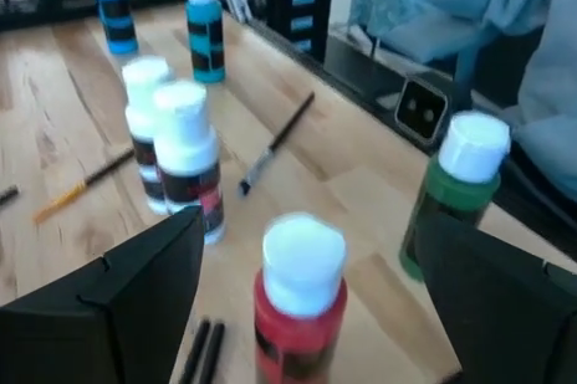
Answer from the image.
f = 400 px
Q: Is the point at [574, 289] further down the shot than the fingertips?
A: yes
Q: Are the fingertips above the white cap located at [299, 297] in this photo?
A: yes
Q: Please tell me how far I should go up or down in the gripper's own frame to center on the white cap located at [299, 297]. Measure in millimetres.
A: 26 mm down
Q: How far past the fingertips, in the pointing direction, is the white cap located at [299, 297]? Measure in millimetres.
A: 6 mm
